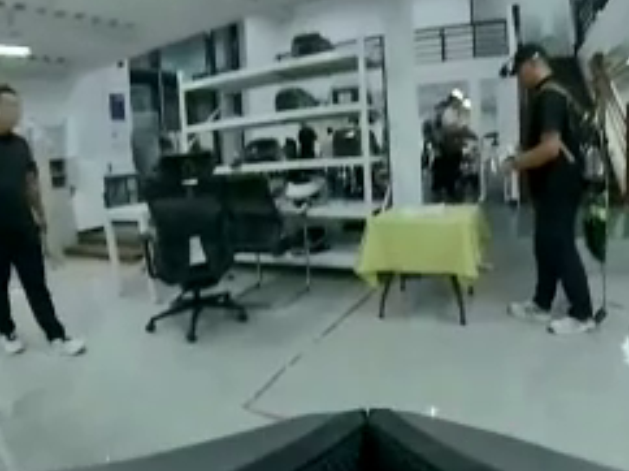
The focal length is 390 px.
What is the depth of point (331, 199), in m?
3.908
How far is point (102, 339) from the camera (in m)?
2.456
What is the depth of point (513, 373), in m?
1.885
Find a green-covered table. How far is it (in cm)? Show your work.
Pixel: (422, 243)
Endpoints: (360, 254), (479, 265)
Span in the image = sqrt((479 - 360)^2 + (265 - 254)^2) = 120 px
Physical span: about 75.5 cm
Depth = focal length * physical span / span in the image = 390 * 75.5 / 120 = 245.4 cm
